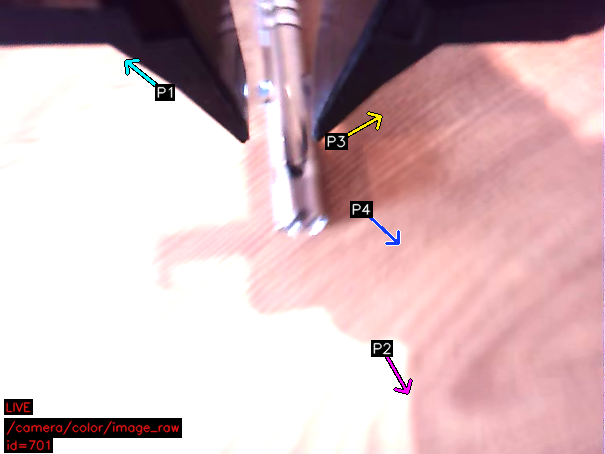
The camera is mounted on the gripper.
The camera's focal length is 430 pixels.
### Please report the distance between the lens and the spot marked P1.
~22.1 centimetres

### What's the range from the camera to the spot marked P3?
~17.8 centimetres

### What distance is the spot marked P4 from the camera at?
~16.5 centimetres

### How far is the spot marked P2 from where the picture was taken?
~15.1 centimetres

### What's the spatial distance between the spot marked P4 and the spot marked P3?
~5.4 centimetres

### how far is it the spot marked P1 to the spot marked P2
~20.2 centimetres

